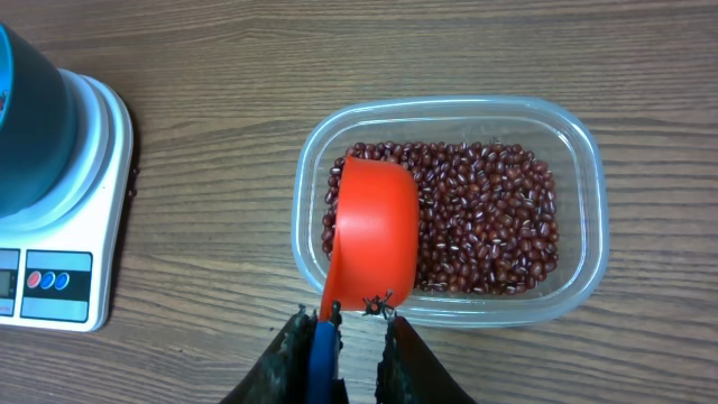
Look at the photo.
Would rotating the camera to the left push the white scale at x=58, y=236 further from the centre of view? No.
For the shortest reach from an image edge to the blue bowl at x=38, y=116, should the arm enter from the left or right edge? Left.
